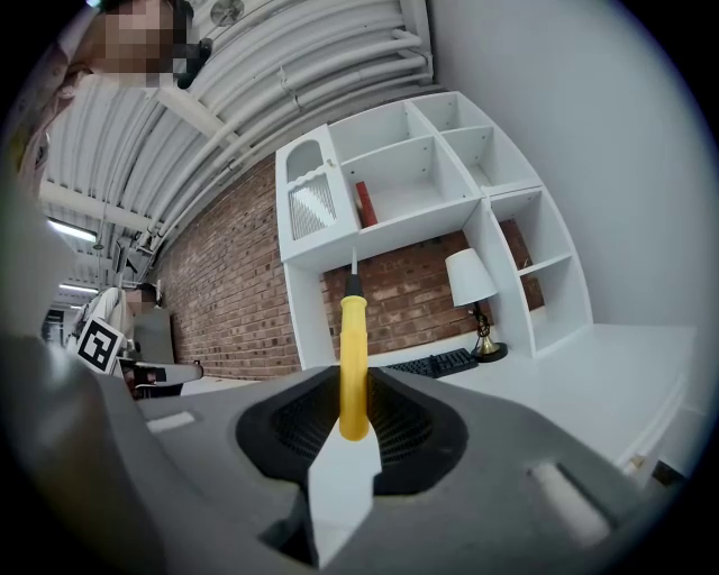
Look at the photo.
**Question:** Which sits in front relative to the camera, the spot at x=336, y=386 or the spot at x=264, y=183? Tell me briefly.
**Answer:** Should be the spot at x=336, y=386.

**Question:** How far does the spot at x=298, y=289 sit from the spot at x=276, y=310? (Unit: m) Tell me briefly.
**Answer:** Best guess: 0.434 m.

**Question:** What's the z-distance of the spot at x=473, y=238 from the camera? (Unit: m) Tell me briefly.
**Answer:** I'd estimate 0.551 m.

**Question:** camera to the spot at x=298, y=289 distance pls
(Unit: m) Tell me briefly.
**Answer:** The depth is 0.623 m.

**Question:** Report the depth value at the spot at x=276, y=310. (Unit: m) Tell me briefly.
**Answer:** Roughly 0.952 m from the viewpoint.

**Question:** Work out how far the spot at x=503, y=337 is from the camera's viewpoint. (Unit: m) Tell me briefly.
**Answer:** Roughly 0.461 m.

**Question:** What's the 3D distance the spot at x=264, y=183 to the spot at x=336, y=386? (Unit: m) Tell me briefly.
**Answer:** They're about 1.545 m apart.

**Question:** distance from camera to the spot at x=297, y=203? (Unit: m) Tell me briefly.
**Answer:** 0.607 m.

